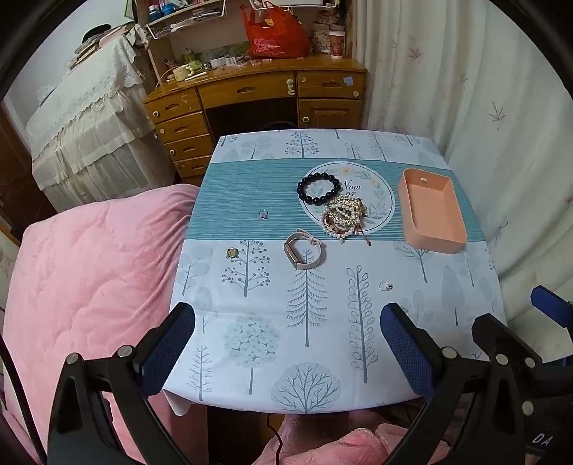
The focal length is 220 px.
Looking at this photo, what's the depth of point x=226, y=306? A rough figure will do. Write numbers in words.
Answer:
thirty-four centimetres
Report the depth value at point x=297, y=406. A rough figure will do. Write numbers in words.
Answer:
twenty-six centimetres
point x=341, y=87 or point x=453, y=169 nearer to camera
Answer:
point x=453, y=169
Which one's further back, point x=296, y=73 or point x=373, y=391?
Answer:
point x=296, y=73
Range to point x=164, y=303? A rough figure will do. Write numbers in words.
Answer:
fifty-one centimetres
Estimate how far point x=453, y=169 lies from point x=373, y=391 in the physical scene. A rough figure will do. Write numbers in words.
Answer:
fifty-nine centimetres
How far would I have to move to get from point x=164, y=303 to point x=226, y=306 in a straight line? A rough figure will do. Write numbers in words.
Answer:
twenty-nine centimetres
